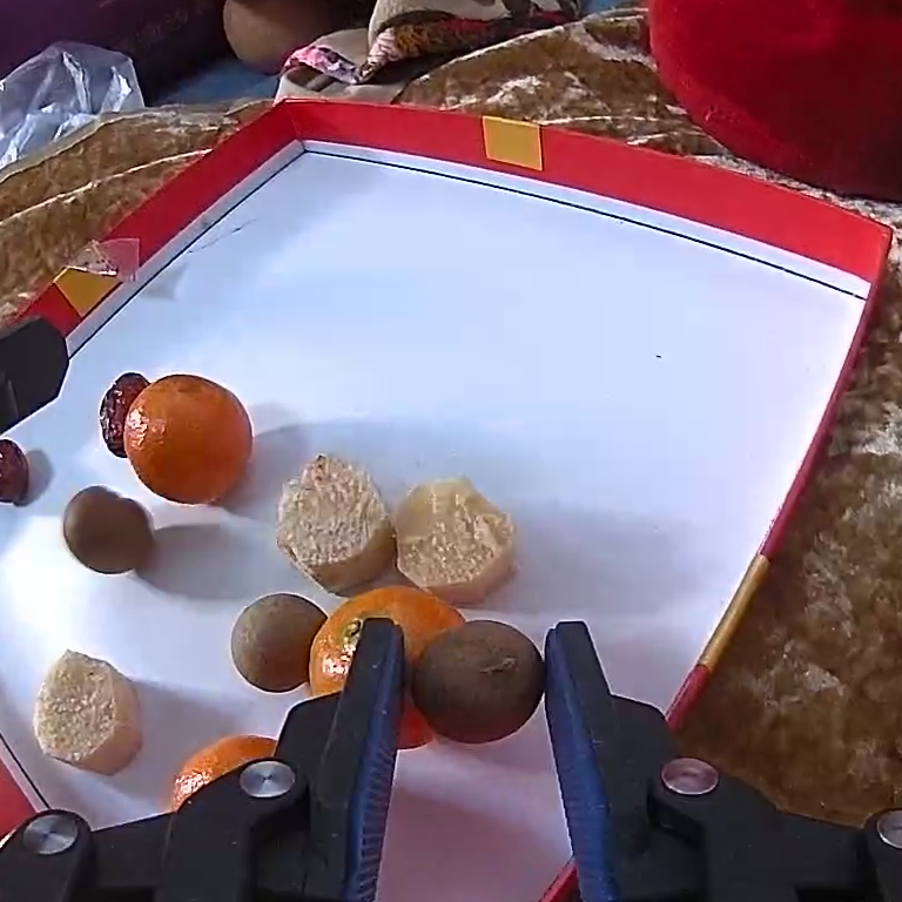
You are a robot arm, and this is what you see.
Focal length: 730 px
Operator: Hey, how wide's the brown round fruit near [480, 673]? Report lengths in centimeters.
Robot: Probably around 2.1 centimeters.
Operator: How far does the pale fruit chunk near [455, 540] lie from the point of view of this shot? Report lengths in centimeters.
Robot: About 15.7 centimeters.
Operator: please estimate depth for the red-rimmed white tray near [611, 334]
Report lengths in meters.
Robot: Close to 0.204 meters.
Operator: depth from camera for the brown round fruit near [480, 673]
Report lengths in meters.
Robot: It's roughly 0.106 meters from the lens.
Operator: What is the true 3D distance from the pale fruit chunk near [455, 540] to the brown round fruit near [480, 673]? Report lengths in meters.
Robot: Looks like 0.053 meters.
